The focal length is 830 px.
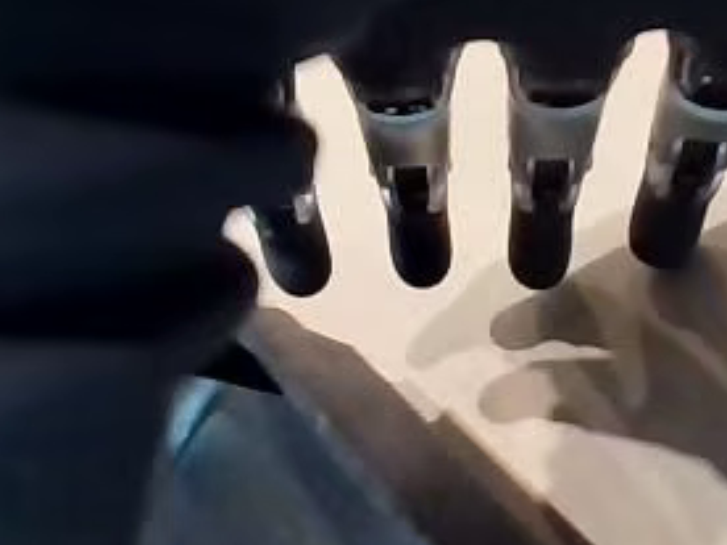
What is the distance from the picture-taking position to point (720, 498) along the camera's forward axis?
14.3 centimetres

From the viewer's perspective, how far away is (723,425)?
0.147 metres

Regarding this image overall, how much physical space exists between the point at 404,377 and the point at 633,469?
74mm

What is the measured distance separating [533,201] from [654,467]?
2.24 inches

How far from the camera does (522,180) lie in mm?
146

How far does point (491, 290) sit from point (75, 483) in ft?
0.492

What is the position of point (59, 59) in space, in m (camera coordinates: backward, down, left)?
(-0.050, -0.012, 0.017)

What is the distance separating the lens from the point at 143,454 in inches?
2.63

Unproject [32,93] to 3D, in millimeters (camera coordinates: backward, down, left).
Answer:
(-51, -10, 19)

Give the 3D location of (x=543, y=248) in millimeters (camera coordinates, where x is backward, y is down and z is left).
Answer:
(-162, -4, -35)

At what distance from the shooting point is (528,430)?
0.181m

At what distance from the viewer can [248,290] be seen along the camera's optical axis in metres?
0.071

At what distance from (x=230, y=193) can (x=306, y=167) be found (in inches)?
0.46

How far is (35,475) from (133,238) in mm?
19

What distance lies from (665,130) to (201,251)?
0.089m

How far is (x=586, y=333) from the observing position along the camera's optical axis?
0.581 ft

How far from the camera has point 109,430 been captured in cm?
6.3

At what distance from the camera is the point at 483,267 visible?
0.207m
